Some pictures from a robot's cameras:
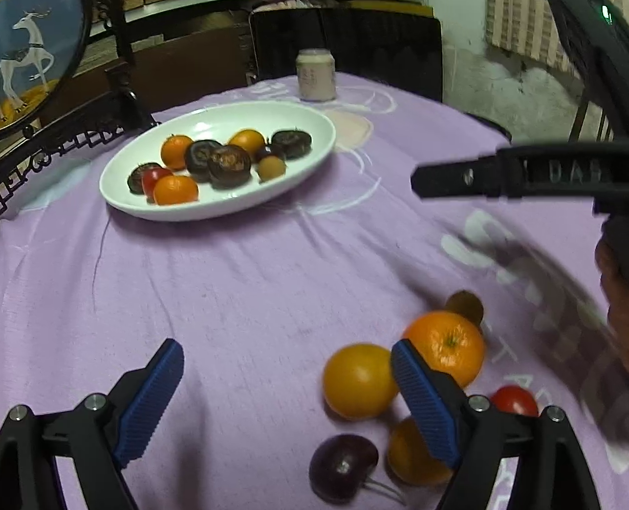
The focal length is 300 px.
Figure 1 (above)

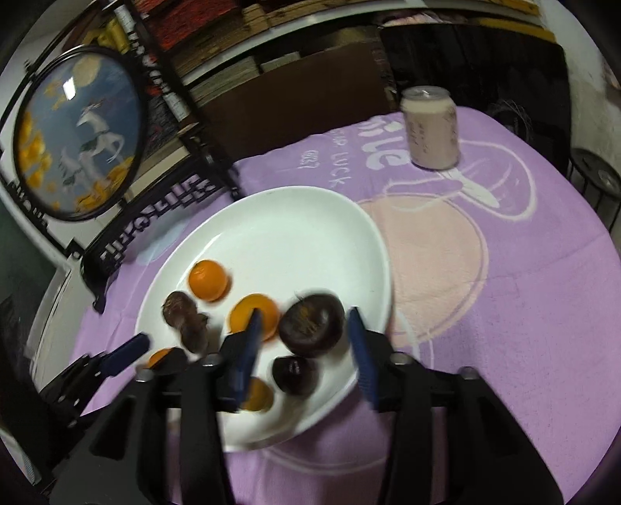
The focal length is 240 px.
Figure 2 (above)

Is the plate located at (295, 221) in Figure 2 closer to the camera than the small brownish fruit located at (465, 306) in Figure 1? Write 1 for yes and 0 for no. 0
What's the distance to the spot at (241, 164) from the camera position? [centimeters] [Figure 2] 43.3 cm
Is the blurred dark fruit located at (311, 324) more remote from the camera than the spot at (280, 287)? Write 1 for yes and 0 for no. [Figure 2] 0
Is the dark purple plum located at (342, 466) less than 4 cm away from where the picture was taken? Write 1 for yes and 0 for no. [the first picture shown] 0
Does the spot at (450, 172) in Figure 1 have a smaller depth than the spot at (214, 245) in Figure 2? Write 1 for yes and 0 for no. 1
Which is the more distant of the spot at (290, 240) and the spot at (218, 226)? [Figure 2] The spot at (218, 226)
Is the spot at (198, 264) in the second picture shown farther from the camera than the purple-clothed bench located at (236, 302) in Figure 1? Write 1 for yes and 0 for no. 1
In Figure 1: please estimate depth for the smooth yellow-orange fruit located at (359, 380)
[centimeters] 11.7 cm
